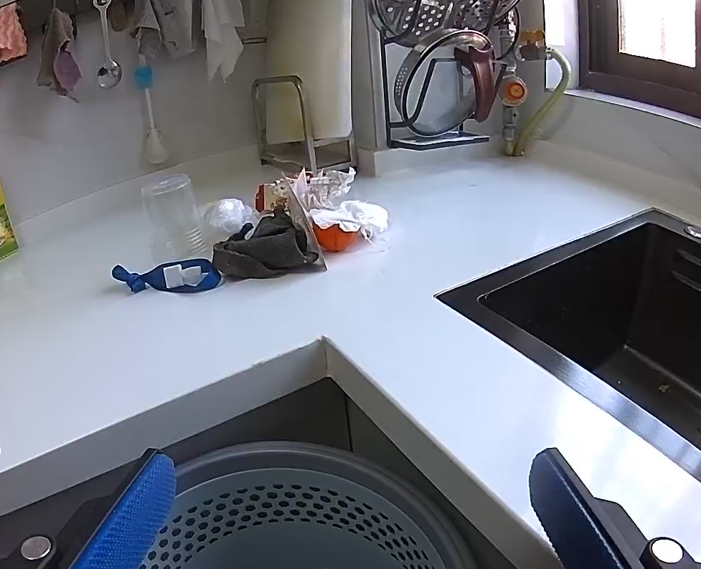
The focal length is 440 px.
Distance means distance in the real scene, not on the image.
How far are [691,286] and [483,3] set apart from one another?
50.3cm

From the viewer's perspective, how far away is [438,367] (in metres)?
0.272

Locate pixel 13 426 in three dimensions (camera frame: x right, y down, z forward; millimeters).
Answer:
(-250, 95, 243)

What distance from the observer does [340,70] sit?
0.550 meters

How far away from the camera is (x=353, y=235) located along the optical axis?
0.426m

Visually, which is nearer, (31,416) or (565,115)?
(31,416)

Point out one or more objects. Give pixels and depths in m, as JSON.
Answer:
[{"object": "pot-lid rack", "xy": [389, 86], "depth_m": 0.624}]

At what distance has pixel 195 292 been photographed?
38.7cm

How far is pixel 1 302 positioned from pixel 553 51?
89.5 centimetres

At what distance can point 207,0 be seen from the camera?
60.0cm

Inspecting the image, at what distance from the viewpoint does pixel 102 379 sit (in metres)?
0.285

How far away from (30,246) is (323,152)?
524 millimetres

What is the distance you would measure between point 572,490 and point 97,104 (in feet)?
2.704

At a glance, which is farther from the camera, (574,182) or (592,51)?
(592,51)

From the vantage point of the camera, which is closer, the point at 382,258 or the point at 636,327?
the point at 382,258

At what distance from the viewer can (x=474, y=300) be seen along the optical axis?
0.339 meters

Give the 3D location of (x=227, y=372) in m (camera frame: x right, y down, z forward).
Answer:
(-0.083, 0.057, 0.283)

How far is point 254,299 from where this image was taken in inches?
14.46
